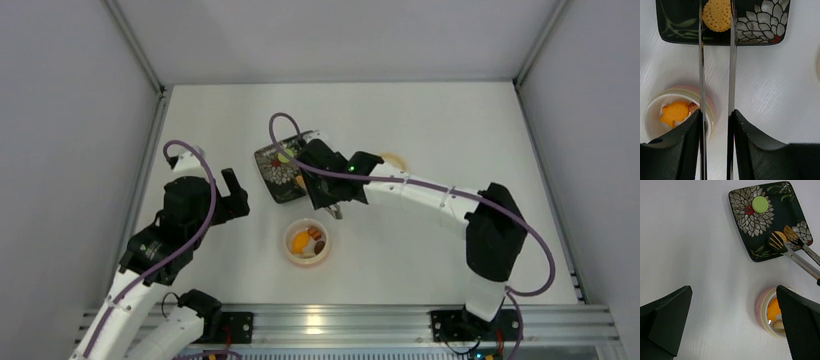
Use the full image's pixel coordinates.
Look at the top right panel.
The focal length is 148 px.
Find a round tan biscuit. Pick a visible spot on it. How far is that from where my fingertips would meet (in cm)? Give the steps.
Where the fingertips would meet: at (716, 111), depth: about 14.9 cm
Round tan biscuit: at (717, 15), depth: about 21.6 cm
Ahead = object depth - fingertip depth = 21.6 - 14.9 = 6.7 cm
Right of the fingertips: about -0.1 cm
Down from the fingertips: about -13.3 cm
Total distance = sqrt(ahead^2 + right^2 + down^2) = sqrt(6.7^2 + (-0.1)^2 + (-13.3)^2) = 14.9 cm
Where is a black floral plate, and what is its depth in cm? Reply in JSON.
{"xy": [676, 18], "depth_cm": 22.6}
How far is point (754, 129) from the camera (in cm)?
9.3
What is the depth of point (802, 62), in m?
0.245
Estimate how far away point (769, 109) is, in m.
0.268
